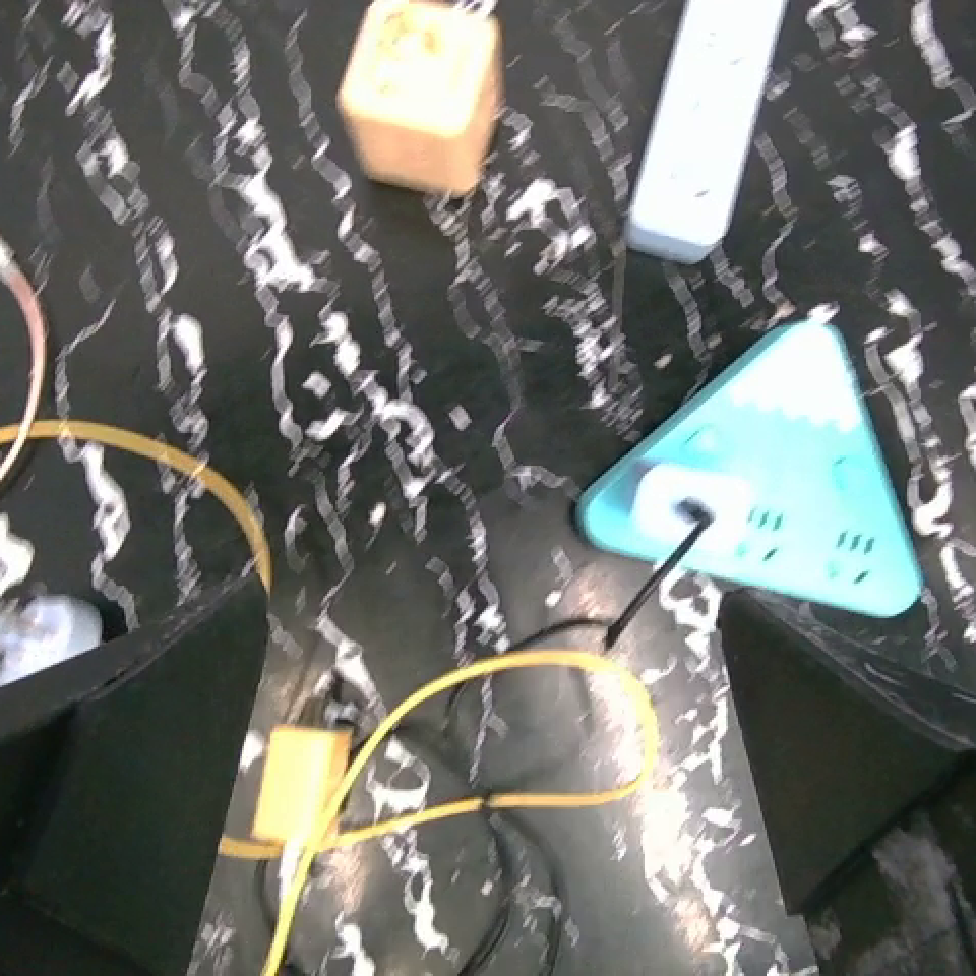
Still short of the tan cube after the jaws advance 38 centimetres straight ahead? Return a boolean. false
How far across, left or right, is the tan cube from the jaws (centimeters)? Positive means right. -4
